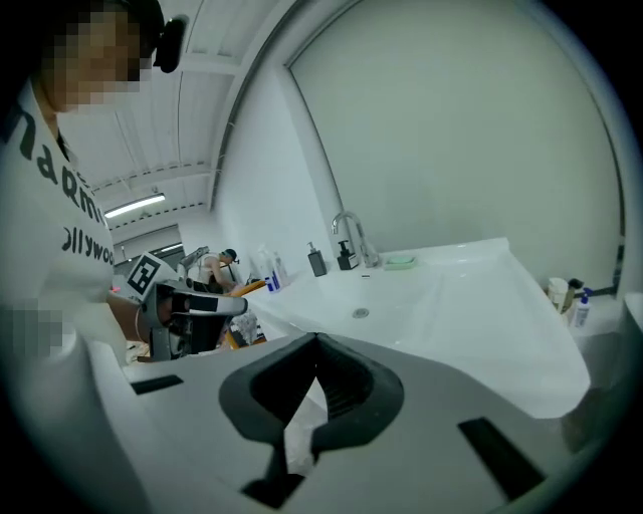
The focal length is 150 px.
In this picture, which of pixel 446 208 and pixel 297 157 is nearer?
pixel 446 208

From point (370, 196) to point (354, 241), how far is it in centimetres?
29.8

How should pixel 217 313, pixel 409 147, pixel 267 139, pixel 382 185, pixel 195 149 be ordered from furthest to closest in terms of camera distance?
pixel 195 149
pixel 267 139
pixel 382 185
pixel 409 147
pixel 217 313

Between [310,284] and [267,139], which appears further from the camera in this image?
[267,139]

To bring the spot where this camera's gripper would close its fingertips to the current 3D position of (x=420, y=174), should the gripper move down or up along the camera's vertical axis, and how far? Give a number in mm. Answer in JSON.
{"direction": "up", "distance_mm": 447}

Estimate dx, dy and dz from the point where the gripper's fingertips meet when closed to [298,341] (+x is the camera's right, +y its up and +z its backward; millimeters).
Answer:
(-7, -5, 8)

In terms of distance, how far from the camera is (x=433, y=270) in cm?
42.8

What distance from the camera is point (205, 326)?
198mm

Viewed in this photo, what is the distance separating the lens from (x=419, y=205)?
628mm

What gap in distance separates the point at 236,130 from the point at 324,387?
2.271 meters

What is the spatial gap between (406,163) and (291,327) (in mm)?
828

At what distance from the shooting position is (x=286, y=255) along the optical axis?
1260 millimetres

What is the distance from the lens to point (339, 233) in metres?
0.922

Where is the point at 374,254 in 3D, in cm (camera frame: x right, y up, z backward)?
(21.2, 1.8, -56.7)

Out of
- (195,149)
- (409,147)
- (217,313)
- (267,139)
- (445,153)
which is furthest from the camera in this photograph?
(195,149)

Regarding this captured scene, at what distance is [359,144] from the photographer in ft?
2.350

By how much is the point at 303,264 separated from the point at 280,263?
1.089ft

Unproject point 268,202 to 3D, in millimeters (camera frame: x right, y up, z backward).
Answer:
(-436, 491, -1227)

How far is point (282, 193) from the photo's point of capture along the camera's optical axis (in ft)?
3.432

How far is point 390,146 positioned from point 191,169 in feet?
10.858

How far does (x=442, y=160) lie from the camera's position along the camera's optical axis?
1.581ft

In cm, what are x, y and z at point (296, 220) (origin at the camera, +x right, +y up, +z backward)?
(-15.5, 26.7, -101.9)

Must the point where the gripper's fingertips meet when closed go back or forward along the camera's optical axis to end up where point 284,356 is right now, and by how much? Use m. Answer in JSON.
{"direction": "back", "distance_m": 0.029}

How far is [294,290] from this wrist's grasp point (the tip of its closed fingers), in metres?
0.629

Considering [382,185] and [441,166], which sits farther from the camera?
[382,185]

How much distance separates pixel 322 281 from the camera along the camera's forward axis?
762 millimetres

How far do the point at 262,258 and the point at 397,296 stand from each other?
59.9cm
